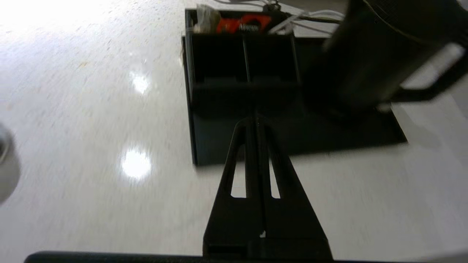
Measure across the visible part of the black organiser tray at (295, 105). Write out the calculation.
True size ≈ 17.7 cm
Edges: (288, 35), (300, 153)
Size in pixels = √((300 - 288)² + (153 - 35)²) = 119 px
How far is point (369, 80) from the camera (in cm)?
30.3
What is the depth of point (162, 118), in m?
0.34
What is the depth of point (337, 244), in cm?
31.5
